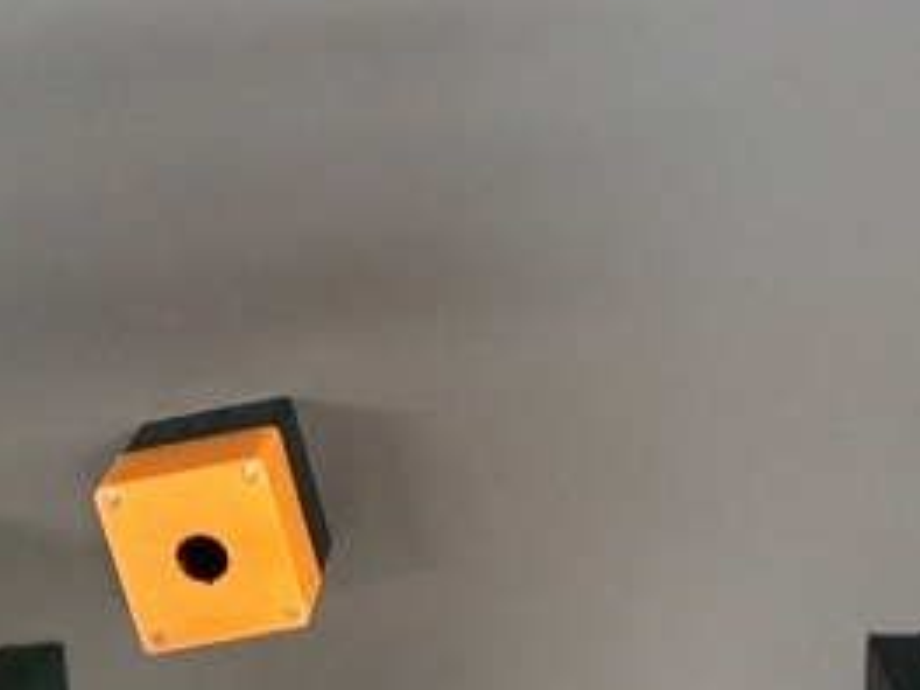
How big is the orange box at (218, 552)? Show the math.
Physical span ≈ 9.3 cm
Endpoints: (192, 418), (236, 638)
Span in pixels = √((236 - 192)² + (638 - 418)²) = 224 px
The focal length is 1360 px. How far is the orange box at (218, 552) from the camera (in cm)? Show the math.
Depth = focal length × physical span / span in pixels = 1360 × 9.3 / 224 = 56.5 cm
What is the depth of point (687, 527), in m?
0.616
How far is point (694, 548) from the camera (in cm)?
61.9
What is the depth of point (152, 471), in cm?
55.1
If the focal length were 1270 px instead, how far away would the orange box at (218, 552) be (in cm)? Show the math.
Depth = focal length × physical span / span in pixels = 1270 × 9.3 / 224 = 52.7 cm
